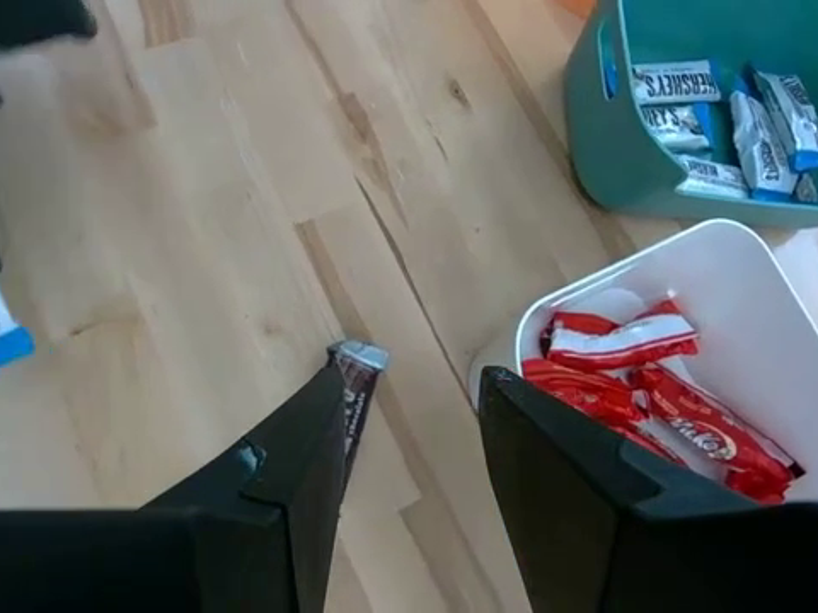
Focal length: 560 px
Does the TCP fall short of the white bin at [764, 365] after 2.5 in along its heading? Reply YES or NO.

YES

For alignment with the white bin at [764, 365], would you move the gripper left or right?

right

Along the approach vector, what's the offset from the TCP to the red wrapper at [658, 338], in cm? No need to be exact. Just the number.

17

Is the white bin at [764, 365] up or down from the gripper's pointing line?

down

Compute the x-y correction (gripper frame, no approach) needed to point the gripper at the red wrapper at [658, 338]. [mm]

right: 137 / down: 62

